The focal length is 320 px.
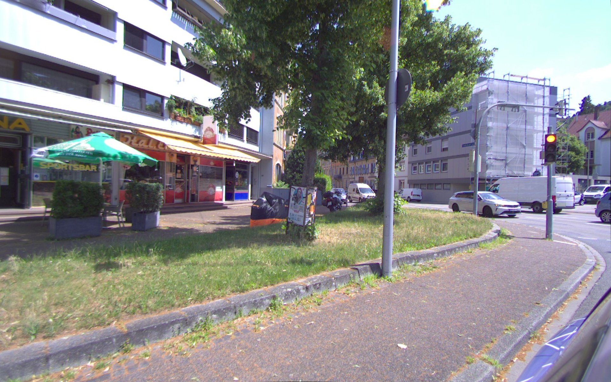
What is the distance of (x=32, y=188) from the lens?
11.2 m

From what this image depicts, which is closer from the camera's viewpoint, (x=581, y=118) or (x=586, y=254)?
(x=586, y=254)

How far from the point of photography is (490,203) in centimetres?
1797

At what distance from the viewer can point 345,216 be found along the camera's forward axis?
11936mm

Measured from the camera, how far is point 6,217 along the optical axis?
32.8 ft

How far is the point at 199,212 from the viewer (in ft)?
50.4

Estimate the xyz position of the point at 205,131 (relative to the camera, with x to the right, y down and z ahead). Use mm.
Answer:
(-4858, -2713, 16002)

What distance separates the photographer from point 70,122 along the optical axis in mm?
11275

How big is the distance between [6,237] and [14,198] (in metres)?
6.28

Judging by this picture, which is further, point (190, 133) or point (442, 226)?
point (190, 133)

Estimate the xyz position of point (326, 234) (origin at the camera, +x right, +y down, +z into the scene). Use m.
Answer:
(0.57, 1.05, 7.32)

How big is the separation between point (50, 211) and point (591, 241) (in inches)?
578

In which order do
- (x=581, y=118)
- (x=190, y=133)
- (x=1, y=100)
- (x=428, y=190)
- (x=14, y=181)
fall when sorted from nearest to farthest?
(x=1, y=100) < (x=14, y=181) < (x=190, y=133) < (x=428, y=190) < (x=581, y=118)

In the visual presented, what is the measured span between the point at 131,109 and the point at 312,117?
34.8ft

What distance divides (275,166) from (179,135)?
39.2 feet

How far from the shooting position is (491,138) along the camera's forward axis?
38020 millimetres

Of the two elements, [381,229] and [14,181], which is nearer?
[381,229]

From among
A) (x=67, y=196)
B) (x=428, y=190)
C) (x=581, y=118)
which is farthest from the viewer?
(x=581, y=118)

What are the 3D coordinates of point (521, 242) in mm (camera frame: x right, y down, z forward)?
(5776, 1397, 8303)

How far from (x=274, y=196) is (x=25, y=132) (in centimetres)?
916

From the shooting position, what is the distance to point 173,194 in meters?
16.4

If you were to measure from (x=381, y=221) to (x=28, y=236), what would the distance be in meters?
9.77

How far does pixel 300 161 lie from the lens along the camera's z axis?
26.5 m
